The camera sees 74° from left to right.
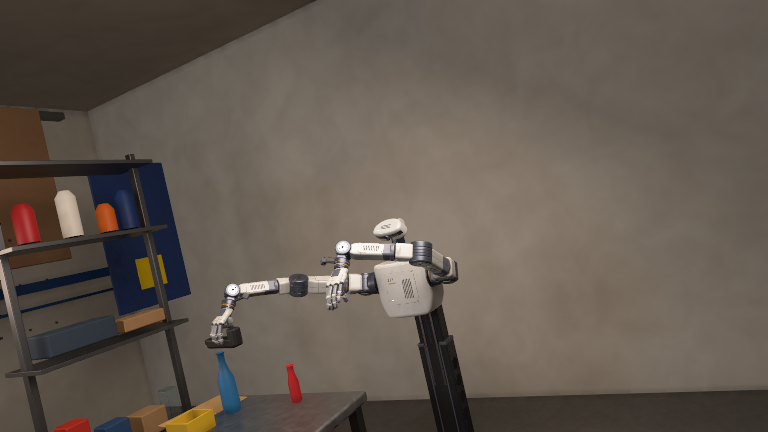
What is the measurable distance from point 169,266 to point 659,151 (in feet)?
12.802

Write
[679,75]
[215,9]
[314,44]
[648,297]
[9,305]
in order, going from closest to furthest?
[9,305] < [679,75] < [648,297] < [215,9] < [314,44]

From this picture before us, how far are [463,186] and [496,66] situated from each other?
3.042 feet

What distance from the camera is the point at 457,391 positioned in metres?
2.616

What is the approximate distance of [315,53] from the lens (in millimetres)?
4517

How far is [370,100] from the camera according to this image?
4.320 m

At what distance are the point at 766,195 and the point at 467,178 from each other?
1.904 m

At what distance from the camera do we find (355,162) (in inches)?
175.22

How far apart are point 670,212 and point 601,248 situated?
1.617 feet

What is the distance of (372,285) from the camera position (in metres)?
2.552

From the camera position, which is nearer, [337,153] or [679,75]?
[679,75]

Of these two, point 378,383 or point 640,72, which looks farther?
point 378,383

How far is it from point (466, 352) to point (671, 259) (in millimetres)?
1663

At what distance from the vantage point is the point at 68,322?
17.658ft

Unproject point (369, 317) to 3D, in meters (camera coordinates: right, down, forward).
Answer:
(-0.128, 0.898, 4.554)

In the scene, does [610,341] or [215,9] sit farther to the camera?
[215,9]

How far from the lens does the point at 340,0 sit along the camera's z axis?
434.9cm

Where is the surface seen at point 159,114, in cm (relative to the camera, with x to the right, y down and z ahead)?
(-239.1, -108.1, 548.4)

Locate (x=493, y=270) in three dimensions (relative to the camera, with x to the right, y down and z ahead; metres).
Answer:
(0.849, 0.423, 3.992)

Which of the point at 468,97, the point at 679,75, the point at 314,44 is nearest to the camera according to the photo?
the point at 679,75

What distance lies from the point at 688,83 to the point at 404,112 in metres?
1.993

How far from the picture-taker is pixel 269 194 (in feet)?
16.140

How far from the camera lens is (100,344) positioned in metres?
3.125
